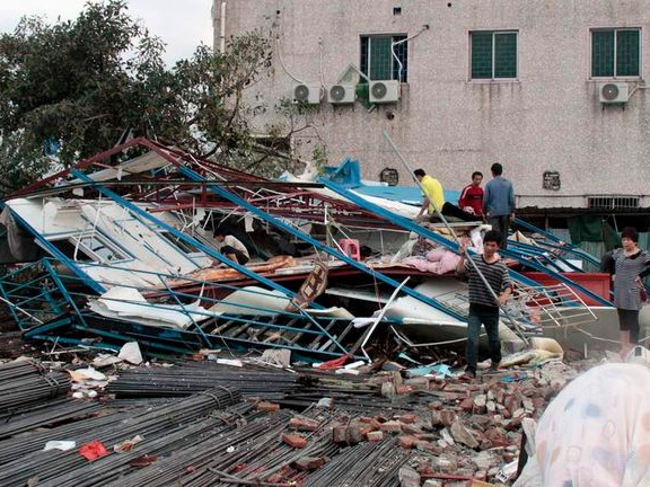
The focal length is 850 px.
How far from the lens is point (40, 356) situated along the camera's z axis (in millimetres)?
10276

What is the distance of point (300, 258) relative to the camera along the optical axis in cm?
1290

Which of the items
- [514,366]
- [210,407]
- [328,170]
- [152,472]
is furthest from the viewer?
[328,170]

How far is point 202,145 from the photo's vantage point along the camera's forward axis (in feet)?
54.4

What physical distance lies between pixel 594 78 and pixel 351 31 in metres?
6.09

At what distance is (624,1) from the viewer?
66.3 ft

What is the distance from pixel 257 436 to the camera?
6577 mm

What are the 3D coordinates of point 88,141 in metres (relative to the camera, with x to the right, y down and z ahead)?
(-4.20, -1.82, 15.33)

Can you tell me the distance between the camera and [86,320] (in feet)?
34.5

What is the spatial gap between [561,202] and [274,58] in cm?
811

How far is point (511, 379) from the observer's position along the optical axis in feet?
28.7

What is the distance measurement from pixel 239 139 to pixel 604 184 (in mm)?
9148

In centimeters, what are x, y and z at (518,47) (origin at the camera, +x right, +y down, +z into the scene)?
(472, -478, 2064)

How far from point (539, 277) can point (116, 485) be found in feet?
26.3

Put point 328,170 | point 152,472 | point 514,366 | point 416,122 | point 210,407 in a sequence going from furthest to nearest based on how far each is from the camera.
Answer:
point 416,122
point 328,170
point 514,366
point 210,407
point 152,472

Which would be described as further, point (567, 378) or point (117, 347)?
point (117, 347)

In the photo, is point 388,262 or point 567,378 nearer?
point 567,378

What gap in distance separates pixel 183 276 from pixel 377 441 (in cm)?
520

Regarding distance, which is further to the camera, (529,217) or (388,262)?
(529,217)

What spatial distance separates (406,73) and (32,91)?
31.0ft

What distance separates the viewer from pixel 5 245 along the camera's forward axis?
489 inches

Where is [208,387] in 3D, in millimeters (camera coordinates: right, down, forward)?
(-1083, 1336, 7958)

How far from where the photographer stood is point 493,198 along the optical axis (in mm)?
12295
